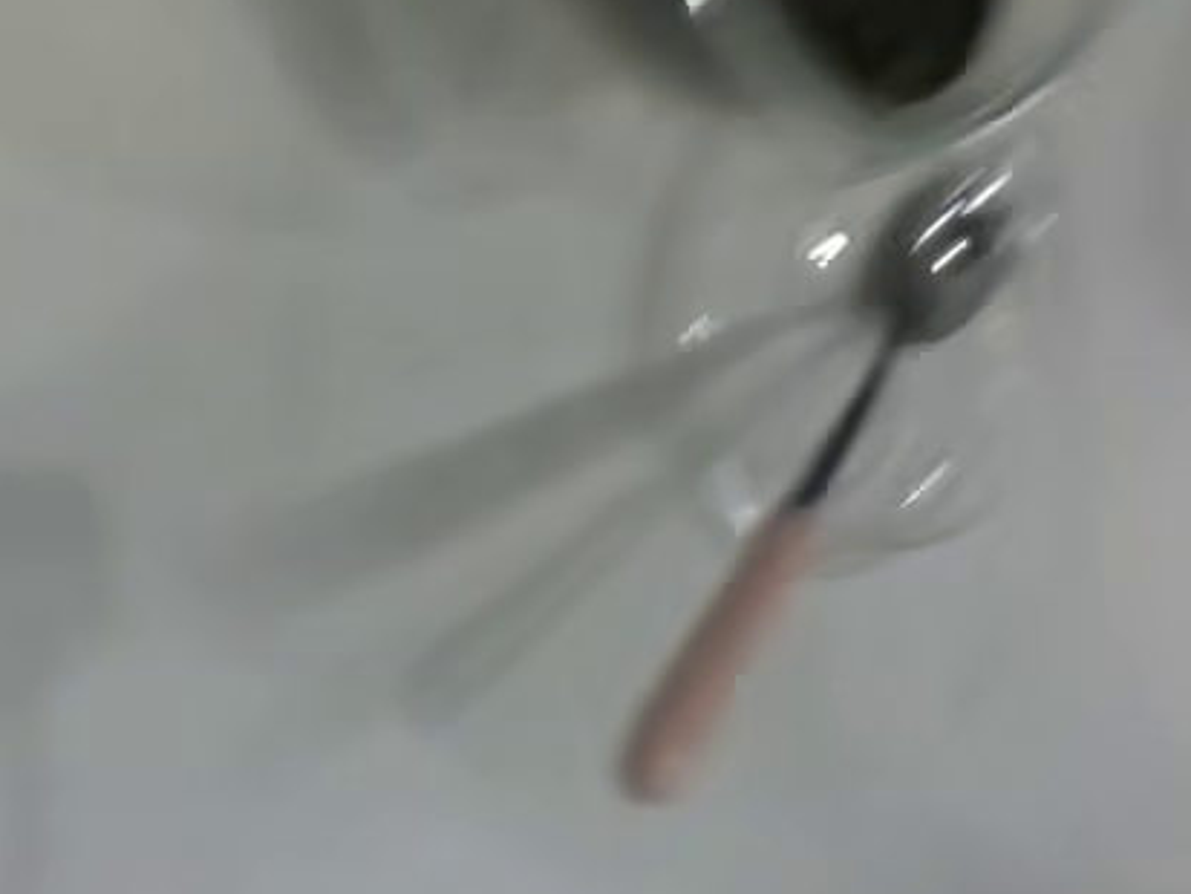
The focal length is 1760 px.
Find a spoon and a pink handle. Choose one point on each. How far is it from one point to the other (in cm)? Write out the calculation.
Spoon: at (941, 260), depth ≈ 35.0 cm
Pink handle: at (742, 607), depth ≈ 33.6 cm
Offset in the image plane ≈ 8.0 cm
Depth offset = 35.0 - 33.6 = 1.4 cm
Straight-line distance = √(offset in the image plane² + depth offset²) = √(8.0² + 1.4²) = 8.1 cm
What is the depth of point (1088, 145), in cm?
36.8
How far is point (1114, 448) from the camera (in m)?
0.397
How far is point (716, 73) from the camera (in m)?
0.306
